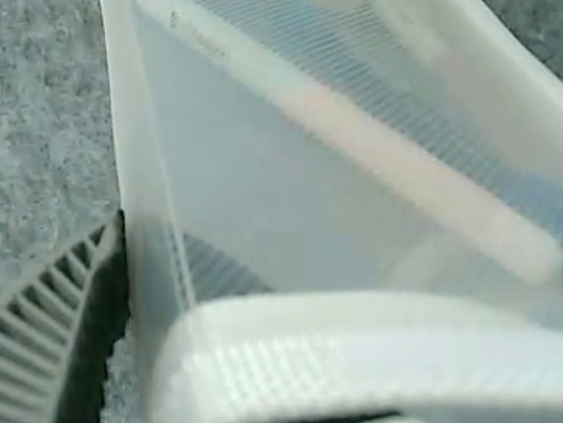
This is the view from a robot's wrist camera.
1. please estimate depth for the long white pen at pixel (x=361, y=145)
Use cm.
23.5 cm
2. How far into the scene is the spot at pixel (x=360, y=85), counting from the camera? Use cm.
24.8 cm
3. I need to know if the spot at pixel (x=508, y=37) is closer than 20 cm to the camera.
nope
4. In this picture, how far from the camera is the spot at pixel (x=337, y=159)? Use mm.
228 mm
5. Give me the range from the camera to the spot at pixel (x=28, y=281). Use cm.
11.2 cm
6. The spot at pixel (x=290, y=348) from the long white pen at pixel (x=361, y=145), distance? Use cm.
14.8 cm
